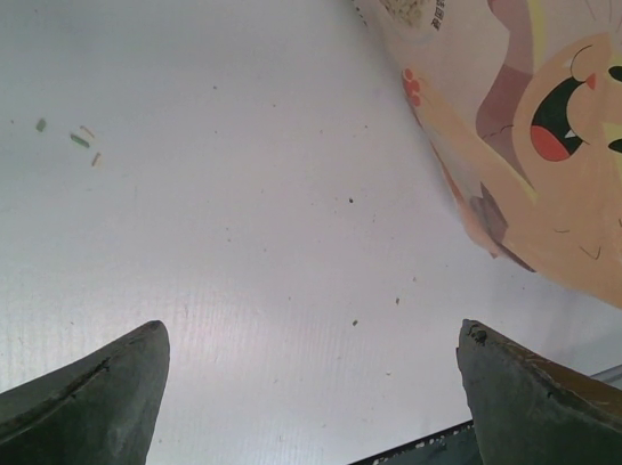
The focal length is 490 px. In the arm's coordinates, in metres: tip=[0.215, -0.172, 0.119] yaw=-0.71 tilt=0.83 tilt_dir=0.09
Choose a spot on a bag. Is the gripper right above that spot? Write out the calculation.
Bag: pixel (605, 106)
Where the gripper would land: (170, 252)
Gap right in the image ≈ 0.108 m
Gap up in the image ≈ 0.065 m
Image right, in the arm's axes = (cos(yaw), sin(yaw)) = (cos(-0.71), sin(-0.71)) = (0.758, -0.652)
Image up, in the arm's axes = (-sin(yaw), cos(yaw)) = (0.652, 0.758)
Move = gap right × image right + gap up × image up = 0.108 × (0.758, -0.652) + 0.065 × (0.652, 0.758) = (0.124, -0.021) m
Goal = tip + move = (0.215, -0.172) + (0.124, -0.021) = (0.339, -0.193) m
Distance to move = √(0.124² + (-0.021)²) = 0.126 m
Lined up (within 0.02 m)? 0.126 ≥ 0.02, so no
